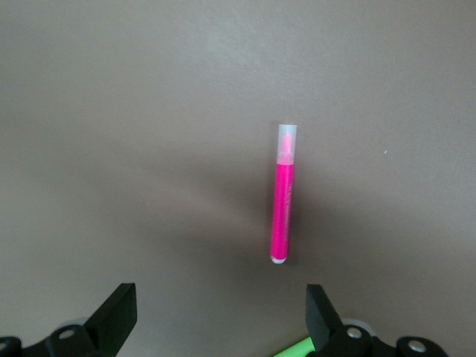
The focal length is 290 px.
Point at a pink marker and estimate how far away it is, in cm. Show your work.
Location: (286, 141)
Endpoints: (278, 263), (288, 125)
Apparent size = √((288 - 278)² + (263 - 125)²) = 138 px
Real size ≈ 13.4 cm
Distance from the camera = focal length · real size / apparent size = 290 · 13.4 / 138 = 28.2 cm
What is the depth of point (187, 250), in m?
0.299
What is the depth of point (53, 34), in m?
0.264
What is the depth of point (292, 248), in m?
0.287
